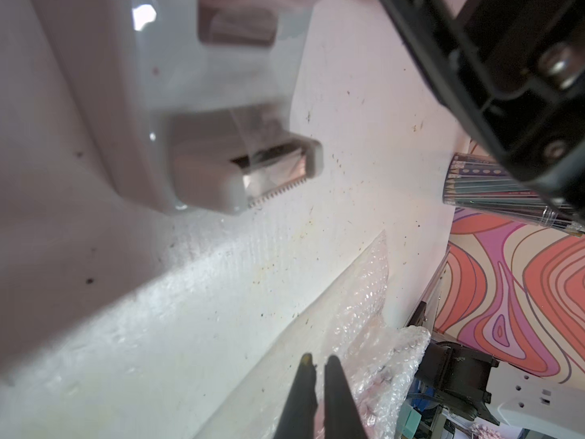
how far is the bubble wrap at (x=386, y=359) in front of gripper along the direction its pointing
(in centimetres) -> About 10.4 cm
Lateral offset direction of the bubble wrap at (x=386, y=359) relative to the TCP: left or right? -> Right
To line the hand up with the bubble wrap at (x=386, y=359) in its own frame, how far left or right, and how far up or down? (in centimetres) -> Right by 6.5 cm / down by 13.3 cm
